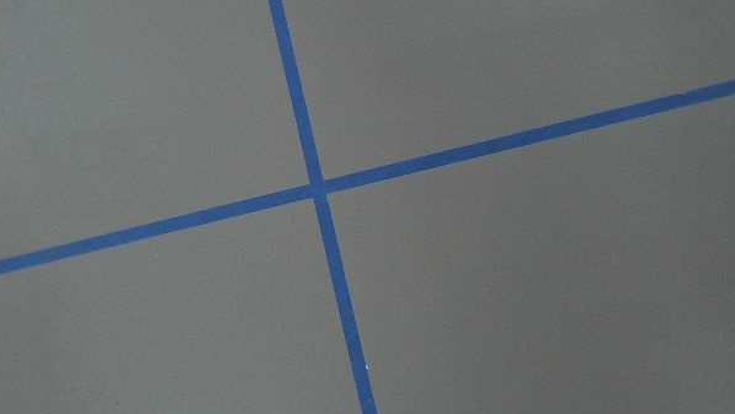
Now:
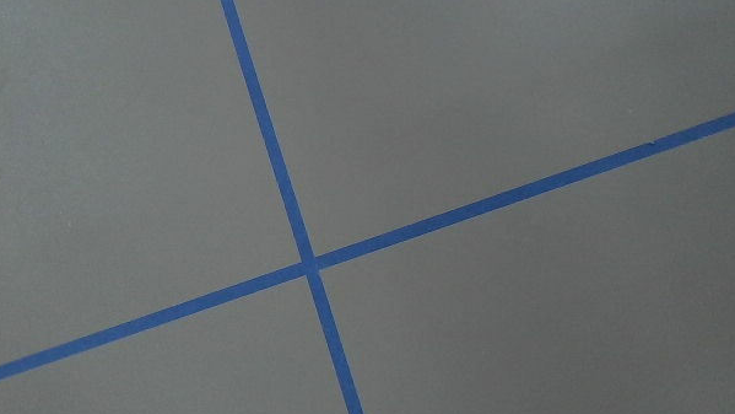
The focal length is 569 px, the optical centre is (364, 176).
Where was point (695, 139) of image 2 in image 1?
[729, 94]
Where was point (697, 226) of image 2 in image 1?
[719, 184]
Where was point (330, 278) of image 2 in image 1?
[338, 202]
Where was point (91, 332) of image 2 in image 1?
[89, 235]
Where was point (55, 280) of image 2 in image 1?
[55, 180]
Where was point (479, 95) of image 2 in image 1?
[510, 27]
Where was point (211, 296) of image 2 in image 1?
[215, 210]
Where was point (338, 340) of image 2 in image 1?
[340, 266]
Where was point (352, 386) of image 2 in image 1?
[351, 312]
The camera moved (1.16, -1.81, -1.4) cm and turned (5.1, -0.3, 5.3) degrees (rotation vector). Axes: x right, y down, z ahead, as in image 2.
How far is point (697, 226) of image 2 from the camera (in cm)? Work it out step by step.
In image 1: (719, 184)
Lens distortion: small
Without the rotation = (719, 184) rotated by (-5.1, 0.3, -5.3) degrees = (726, 202)
Parallax in x = 726 − 697 = 29 px
Pixels from centre = 726 − 364 = 362 px
Depth = (focal length × move right − pixels from centre × move ahead) ÷ parallax = (569 × 1.16 − 362 × (-1.4)) ÷ 29 = (660.04 − (-506.8)) ÷ 29 = 1166.84 ÷ 29 = 40.2 cm
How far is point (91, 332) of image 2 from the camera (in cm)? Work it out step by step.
In image 1: (89, 235)
Lens distortion: small
Without the rotation = (89, 235) rotated by (-5.1, 0.3, -5.3) degrees = (98, 312)
Parallax in y = 312 − 332 = -20 px
Pixels from centre = 312 − 176 = 136 px
Depth = (focal length × move down − pixels from centre × move ahead) ÷ parallax = (569 × (-1.81) − 136 × (-1.4)) ÷ (-20) = (-1029.89 − (-190.4)) ÷ (-20) = -839.49 ÷ (-20) = 42.0 cm
